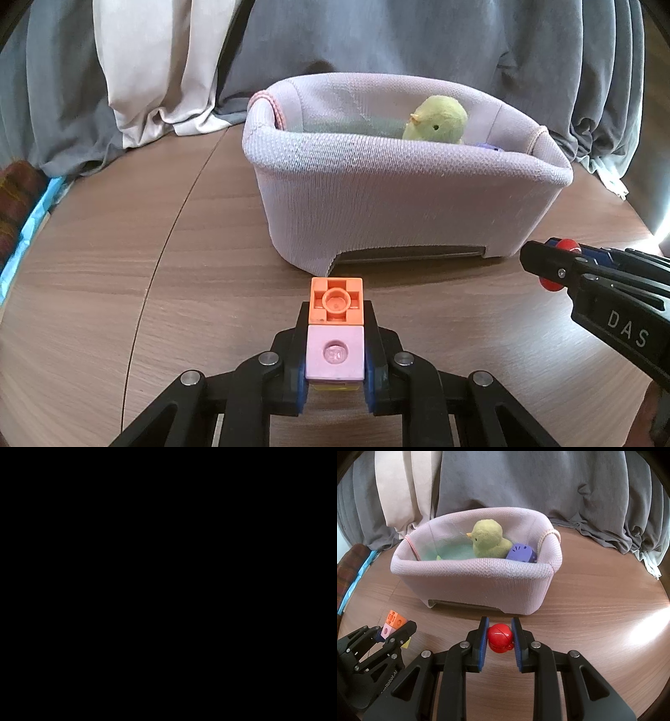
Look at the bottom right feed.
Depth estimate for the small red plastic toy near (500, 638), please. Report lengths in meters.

approximately 0.089 meters

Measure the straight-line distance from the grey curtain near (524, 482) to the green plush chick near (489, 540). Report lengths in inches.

approximately 12.1 inches

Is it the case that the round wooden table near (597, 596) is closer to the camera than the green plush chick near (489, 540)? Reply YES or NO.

NO

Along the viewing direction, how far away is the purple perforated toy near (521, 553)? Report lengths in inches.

approximately 7.0 inches

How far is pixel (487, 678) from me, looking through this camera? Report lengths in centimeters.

approximately 13.4 centimeters

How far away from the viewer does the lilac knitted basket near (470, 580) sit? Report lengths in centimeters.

approximately 12.0 centimeters

